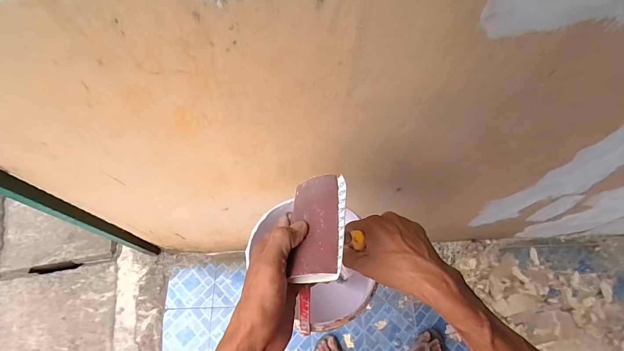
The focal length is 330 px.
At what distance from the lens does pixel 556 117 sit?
57.3 centimetres

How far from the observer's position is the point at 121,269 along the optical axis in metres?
1.443

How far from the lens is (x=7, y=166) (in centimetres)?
67.8

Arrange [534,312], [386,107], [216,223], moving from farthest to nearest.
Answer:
[534,312] > [216,223] > [386,107]

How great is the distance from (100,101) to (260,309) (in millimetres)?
416

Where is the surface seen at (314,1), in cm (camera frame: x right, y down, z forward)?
(0.3, -18.3, 34.5)

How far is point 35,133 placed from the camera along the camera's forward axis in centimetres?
57.4

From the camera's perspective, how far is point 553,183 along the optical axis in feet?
2.849

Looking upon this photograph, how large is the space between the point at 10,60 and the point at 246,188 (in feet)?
1.579

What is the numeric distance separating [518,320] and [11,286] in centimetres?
211.8

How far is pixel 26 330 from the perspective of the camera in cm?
133.5

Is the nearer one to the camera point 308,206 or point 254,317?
point 254,317

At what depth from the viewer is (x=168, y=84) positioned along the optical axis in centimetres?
45.9

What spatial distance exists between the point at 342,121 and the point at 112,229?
0.930 m

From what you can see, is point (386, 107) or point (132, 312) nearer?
point (386, 107)

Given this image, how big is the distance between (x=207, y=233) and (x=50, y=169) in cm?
57.0

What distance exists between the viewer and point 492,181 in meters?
0.806

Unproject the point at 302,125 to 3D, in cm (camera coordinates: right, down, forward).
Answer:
(-1.6, -8.6, 56.8)

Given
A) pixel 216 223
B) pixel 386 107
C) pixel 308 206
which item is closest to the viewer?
pixel 308 206

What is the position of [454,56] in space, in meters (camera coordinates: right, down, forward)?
(0.187, -0.155, 0.431)

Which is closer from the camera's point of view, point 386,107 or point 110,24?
point 110,24

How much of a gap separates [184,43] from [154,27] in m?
0.035

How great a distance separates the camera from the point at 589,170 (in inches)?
31.41
